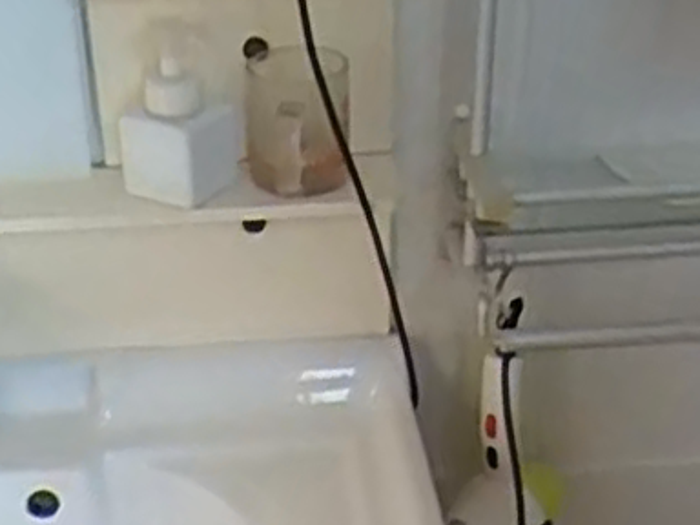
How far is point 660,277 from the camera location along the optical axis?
103.5 cm

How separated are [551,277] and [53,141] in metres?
0.454

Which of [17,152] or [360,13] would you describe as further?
[17,152]

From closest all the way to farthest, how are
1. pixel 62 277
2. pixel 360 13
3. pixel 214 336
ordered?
1. pixel 360 13
2. pixel 62 277
3. pixel 214 336

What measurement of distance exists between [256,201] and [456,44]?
19.2cm

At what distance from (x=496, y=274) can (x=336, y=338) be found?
16.5cm

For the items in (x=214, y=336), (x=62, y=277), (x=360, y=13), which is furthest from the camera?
(x=214, y=336)

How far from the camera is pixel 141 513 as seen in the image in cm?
96.0

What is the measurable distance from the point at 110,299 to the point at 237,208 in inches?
7.22

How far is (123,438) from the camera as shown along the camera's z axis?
3.190 feet

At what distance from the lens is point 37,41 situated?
89.0cm

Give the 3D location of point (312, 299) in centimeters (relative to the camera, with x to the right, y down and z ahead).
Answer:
(-3.3, 3.3, 101.3)

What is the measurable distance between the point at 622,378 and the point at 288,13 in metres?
0.484

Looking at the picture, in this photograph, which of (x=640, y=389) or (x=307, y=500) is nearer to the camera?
(x=307, y=500)

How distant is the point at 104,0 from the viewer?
2.800ft

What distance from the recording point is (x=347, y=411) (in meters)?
0.982

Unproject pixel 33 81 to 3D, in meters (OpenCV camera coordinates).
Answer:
(-0.255, -0.146, 0.914)

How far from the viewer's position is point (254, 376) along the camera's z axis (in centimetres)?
98.4

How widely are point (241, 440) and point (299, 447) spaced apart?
0.165ft

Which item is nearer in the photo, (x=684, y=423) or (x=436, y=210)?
(x=436, y=210)

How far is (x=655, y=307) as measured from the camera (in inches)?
42.98

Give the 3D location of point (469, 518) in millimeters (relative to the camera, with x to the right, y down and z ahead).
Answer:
(105, 226, 1022)

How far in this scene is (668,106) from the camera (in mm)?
967
